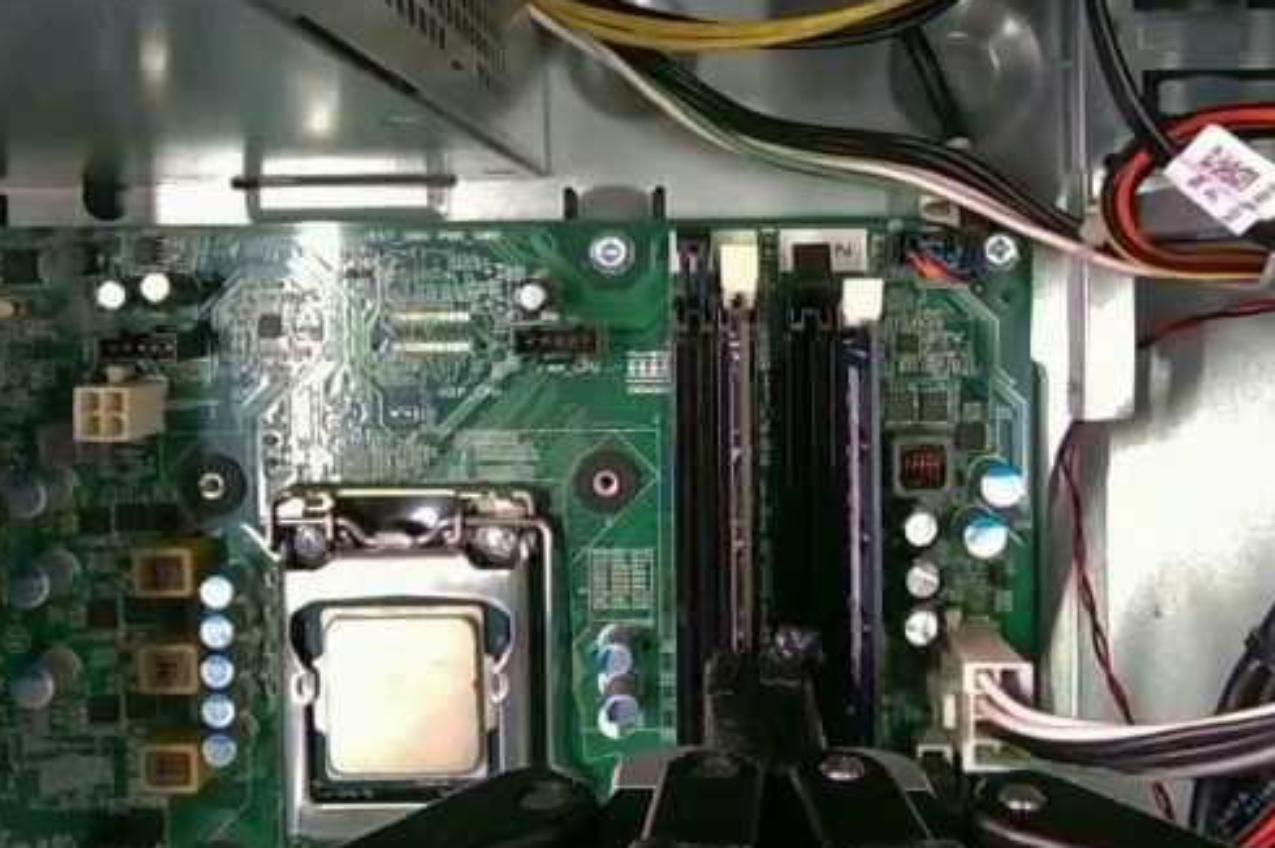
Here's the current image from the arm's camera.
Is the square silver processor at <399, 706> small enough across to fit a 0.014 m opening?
No

